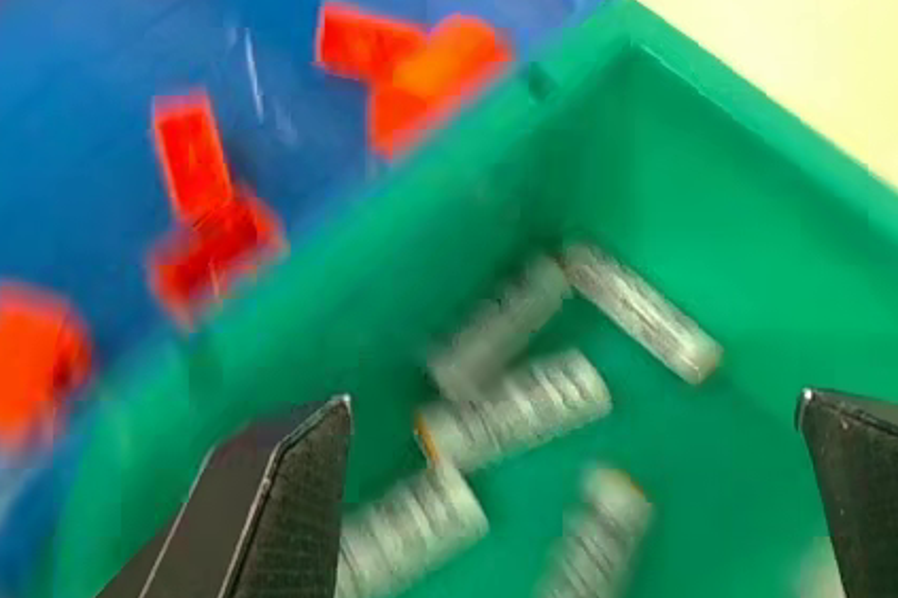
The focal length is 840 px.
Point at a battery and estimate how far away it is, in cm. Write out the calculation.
Position in the image: (599, 280)
Opposite edges: (565, 248), (712, 371)
Size in the image = sqrt((712 - 565)^2 + (371 - 248)^2) = 192 px
True size: about 5.1 cm
Distance = focal length * true size / size in the image = 840 * 5.1 / 192 = 22.3 cm
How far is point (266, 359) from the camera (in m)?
0.148
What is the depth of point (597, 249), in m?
0.230
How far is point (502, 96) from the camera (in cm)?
17.2
